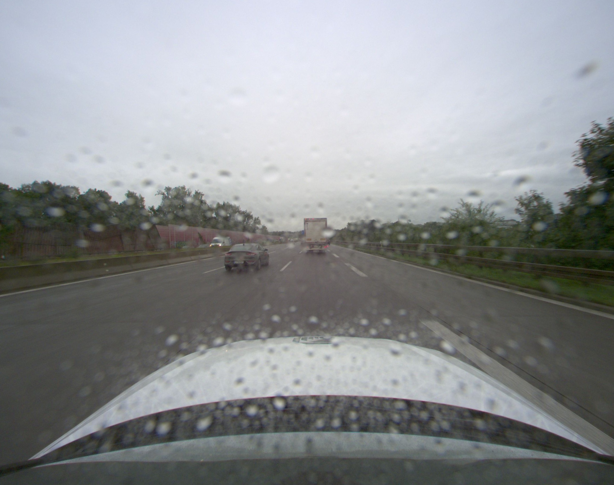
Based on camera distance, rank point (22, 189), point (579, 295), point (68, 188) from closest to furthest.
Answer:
point (579, 295) → point (22, 189) → point (68, 188)

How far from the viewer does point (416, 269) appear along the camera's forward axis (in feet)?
41.9

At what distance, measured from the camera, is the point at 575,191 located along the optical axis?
1085 cm

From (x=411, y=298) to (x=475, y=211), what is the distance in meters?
17.8

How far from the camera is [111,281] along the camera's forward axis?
10735mm

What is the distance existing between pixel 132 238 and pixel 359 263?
45123 millimetres

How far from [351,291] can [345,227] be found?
20.5 m

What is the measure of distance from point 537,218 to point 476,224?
6270 mm

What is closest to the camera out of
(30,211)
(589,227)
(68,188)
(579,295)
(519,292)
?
(579,295)

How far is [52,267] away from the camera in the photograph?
10.4 m

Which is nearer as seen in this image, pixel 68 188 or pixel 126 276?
pixel 126 276

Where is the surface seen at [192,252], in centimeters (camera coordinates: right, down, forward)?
(-980, 81, 2231)

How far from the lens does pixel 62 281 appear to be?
10558 mm

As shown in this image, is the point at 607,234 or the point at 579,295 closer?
the point at 579,295

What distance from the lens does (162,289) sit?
337 inches

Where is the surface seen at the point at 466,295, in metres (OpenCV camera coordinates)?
(4.23, 1.38, 6.79)

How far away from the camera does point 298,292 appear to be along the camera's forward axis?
25.0 ft

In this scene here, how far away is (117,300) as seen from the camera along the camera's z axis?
713 centimetres

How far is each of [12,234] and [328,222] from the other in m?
33.0

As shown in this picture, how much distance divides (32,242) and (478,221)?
4505 centimetres

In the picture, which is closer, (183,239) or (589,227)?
(589,227)

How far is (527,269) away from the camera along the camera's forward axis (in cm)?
762

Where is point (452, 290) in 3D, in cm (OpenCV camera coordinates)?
(425, 136, 745)
